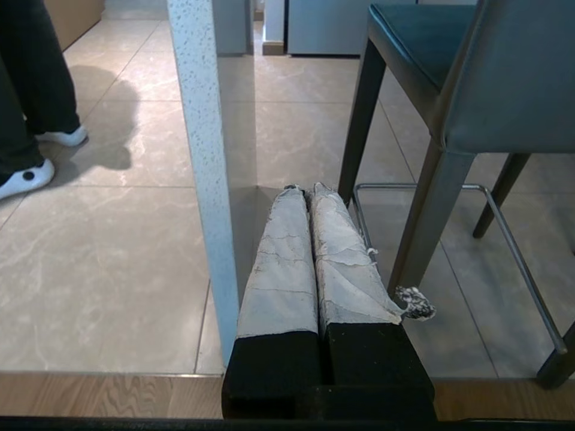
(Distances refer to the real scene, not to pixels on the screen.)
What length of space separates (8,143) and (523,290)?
1399mm

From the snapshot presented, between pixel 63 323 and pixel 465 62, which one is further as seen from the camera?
pixel 63 323

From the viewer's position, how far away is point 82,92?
1.681 meters

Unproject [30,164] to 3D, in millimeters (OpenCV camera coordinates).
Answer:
(-757, -151, 1109)

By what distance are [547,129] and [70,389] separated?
2.822 feet

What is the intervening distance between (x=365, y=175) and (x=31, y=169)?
1026mm

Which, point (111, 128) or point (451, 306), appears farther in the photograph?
point (111, 128)

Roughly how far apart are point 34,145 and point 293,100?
3.255ft

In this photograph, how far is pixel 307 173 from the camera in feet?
4.206

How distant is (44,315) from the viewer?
83.9cm

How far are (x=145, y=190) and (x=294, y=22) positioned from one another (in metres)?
1.240

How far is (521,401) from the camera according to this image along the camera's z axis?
747mm

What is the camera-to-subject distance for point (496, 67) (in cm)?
35.1

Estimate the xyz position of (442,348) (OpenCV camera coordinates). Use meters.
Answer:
(0.324, 0.279, 0.821)

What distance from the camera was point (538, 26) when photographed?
0.327m

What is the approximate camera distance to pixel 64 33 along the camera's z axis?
2051mm

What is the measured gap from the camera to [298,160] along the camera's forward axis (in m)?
1.334

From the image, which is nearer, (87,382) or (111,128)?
(87,382)

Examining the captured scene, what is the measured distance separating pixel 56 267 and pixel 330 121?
107.9 centimetres

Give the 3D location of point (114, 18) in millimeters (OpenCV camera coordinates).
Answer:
(-1122, -1274, 2472)

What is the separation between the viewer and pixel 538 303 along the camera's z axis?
758 mm

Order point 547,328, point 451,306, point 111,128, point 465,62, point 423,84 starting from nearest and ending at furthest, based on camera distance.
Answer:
point 465,62, point 423,84, point 547,328, point 451,306, point 111,128

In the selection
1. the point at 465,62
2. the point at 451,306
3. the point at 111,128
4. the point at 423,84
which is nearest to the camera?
the point at 465,62
